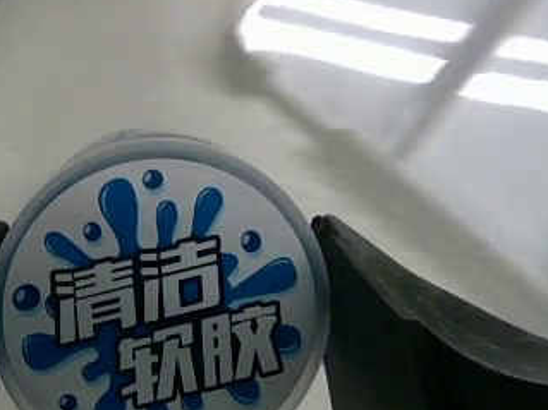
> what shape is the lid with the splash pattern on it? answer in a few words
round, like a disc
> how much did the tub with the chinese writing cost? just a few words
can't tell from the photo
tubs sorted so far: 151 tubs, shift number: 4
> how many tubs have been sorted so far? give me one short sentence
151 tubs have been sorted so far.
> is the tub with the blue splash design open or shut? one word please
shut
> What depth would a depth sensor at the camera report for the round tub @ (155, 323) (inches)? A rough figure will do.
5
